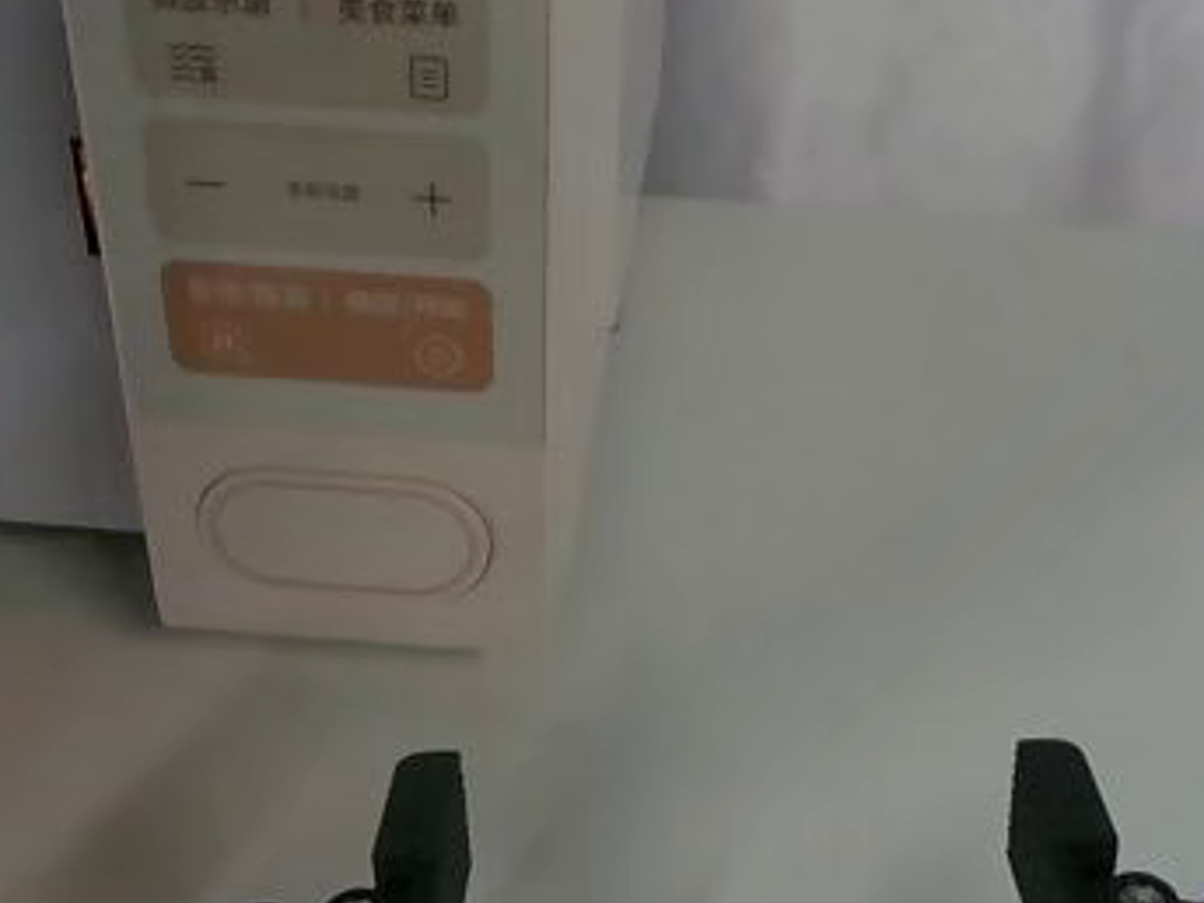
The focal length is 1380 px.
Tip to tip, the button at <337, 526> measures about 5.7 centimeters.
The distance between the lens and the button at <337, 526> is 26.4 centimeters.
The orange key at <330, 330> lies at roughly 24.2 centimeters from the camera.
